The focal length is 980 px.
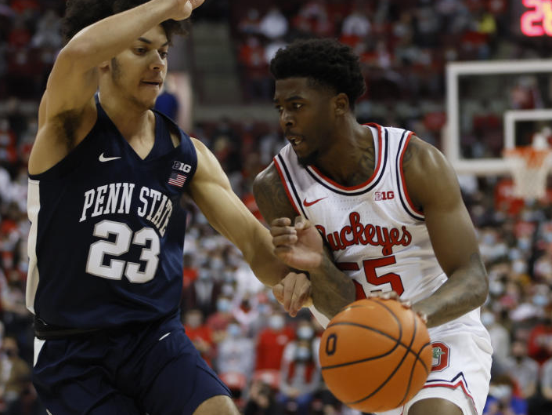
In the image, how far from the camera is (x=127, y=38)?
353 centimetres

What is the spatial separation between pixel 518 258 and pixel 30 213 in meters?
12.3

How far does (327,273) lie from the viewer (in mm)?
4234

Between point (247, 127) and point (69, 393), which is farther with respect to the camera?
point (247, 127)

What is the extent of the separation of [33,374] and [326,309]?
128cm

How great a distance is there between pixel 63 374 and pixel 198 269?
1120cm

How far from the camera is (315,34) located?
22391 millimetres

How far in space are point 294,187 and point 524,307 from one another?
31.9 feet

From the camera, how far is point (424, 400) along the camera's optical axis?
13.3ft

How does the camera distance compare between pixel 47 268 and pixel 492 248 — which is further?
pixel 492 248

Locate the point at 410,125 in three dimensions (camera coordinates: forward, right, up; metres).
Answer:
(19.56, 2.69, 1.62)

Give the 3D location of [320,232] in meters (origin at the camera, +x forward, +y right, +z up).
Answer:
(4.43, 0.20, -0.11)

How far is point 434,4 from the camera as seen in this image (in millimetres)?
22677

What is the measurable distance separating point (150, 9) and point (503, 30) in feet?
62.0

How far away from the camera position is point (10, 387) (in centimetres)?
1254

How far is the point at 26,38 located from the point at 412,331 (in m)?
20.0

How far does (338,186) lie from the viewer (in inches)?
173

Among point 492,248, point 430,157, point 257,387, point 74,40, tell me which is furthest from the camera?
point 492,248

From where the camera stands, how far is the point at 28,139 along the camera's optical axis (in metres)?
19.6

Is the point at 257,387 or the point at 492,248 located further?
the point at 492,248

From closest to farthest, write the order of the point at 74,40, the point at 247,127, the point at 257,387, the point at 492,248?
1. the point at 74,40
2. the point at 257,387
3. the point at 492,248
4. the point at 247,127

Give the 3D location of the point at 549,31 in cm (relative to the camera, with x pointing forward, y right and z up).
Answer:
(1207, 337, 216)

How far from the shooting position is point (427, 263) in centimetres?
442
